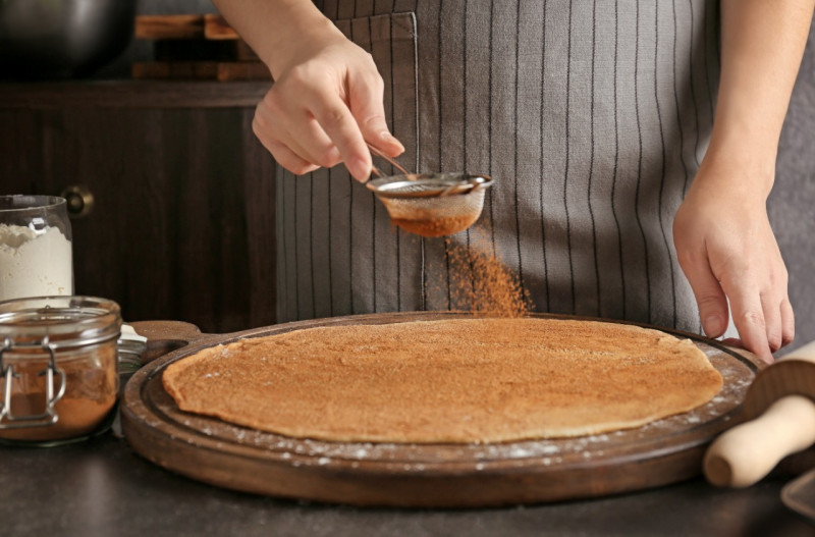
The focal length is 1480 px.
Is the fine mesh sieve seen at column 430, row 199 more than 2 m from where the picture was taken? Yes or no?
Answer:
No.
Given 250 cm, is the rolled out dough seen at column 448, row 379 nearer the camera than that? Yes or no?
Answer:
Yes.
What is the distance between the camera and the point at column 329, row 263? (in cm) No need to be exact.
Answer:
It's roughly 133 cm from the lens.
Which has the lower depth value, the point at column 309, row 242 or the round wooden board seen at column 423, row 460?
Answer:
The round wooden board seen at column 423, row 460 is nearer the lens.
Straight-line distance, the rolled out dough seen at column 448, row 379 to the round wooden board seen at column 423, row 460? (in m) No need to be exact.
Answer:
Straight line: 0.15 m.
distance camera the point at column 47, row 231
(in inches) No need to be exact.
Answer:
48 in.
